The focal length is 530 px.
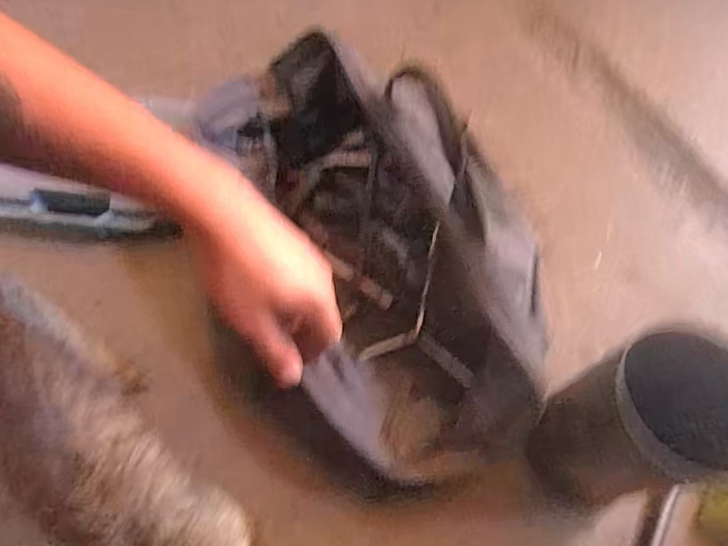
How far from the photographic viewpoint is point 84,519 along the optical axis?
294 mm

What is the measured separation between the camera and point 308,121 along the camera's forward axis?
0.68m

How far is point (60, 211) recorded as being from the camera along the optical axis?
23.63 inches

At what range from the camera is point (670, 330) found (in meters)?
0.42

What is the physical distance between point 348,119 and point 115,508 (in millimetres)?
517

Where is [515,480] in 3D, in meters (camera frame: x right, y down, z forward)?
(0.150, 0.206, 0.532)

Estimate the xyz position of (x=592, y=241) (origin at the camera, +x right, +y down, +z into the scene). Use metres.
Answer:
(0.297, -0.041, 0.701)

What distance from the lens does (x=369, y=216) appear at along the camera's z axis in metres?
0.65

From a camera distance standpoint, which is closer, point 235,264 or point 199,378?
point 235,264

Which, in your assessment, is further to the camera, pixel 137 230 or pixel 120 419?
pixel 137 230

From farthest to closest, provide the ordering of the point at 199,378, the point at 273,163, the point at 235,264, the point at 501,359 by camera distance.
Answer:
the point at 273,163, the point at 199,378, the point at 501,359, the point at 235,264

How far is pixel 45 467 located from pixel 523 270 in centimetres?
42.3

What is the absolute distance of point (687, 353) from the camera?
40.9cm

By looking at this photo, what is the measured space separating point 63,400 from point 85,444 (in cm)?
2.8

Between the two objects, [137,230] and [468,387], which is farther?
[137,230]

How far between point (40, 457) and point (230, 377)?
0.28 metres

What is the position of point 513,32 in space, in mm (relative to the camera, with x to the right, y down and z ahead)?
(223, -359, 797)

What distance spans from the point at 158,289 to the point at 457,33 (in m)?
0.55

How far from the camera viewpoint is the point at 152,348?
0.58 metres

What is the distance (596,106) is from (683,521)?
0.56m

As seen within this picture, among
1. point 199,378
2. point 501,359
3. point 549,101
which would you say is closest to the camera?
point 501,359

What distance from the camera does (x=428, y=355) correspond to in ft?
1.88

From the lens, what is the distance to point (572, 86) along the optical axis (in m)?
0.80
